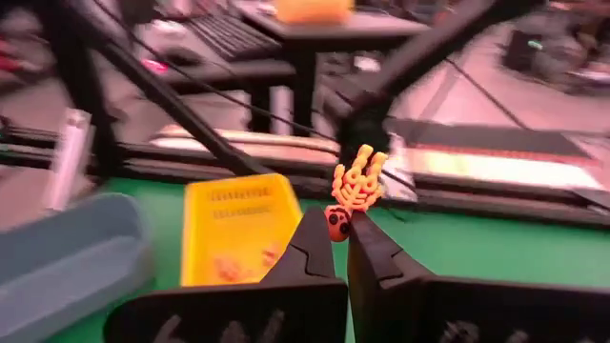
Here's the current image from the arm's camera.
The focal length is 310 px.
### Estimate the distance between the camera and point 166,35.
(A) 598 millimetres
(B) 883 millimetres
(B) 883 millimetres

### Determine whether point 244,296 is positioned farther from the camera than point 47,163.
(A) Yes
(B) No
(B) No

### What's the camera depth reading for point 74,36?
(A) 348 millimetres
(B) 239 millimetres
(A) 348 millimetres

